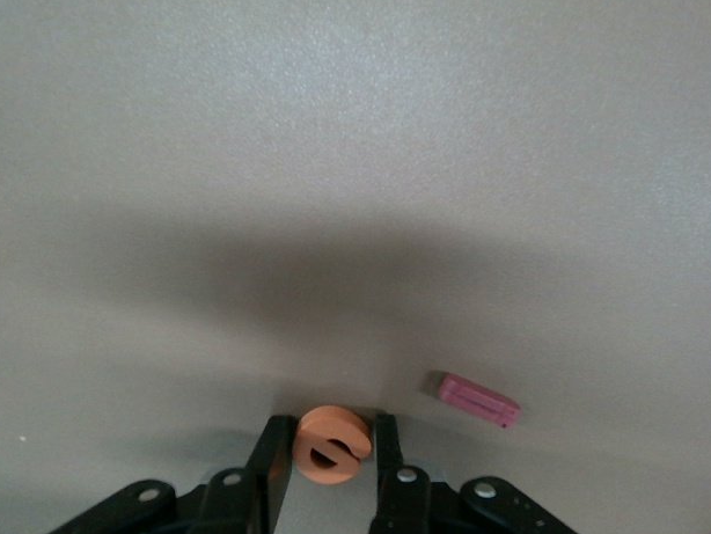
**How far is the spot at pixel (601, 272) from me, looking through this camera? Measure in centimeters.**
About 14.7 centimeters from the camera.

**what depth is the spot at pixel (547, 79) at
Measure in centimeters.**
It's 13.4 centimeters away.

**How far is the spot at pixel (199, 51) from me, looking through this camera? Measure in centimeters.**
The camera is 12.8 centimeters from the spot at pixel (199, 51).

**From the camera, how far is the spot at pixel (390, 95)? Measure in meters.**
The depth is 0.133 meters.

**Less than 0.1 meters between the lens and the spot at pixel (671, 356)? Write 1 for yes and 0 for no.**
0

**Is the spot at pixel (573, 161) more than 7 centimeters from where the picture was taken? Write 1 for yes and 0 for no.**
1

